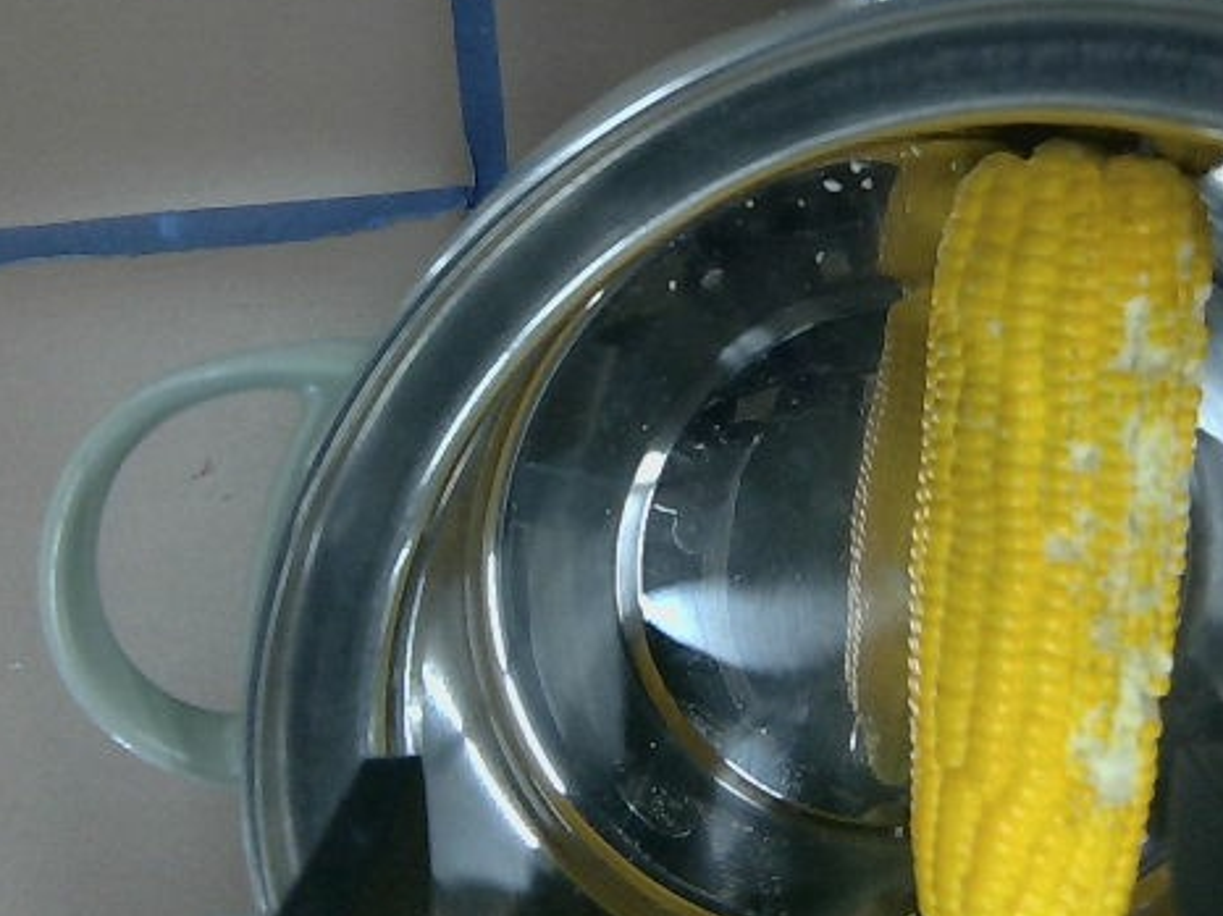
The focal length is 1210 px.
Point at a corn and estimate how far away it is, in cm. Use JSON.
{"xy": [1074, 258], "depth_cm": 20.3}
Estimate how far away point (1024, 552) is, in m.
0.211
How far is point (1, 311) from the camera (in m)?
0.300
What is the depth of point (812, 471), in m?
0.280
